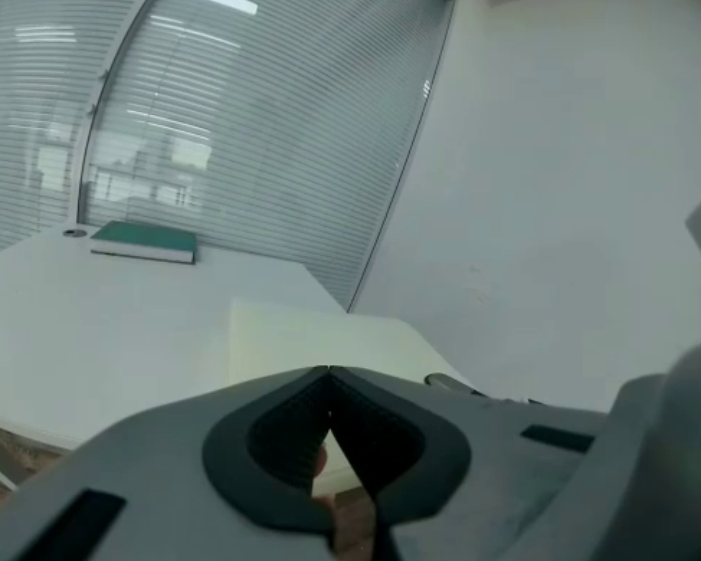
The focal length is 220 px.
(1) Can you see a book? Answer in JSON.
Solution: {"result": true}
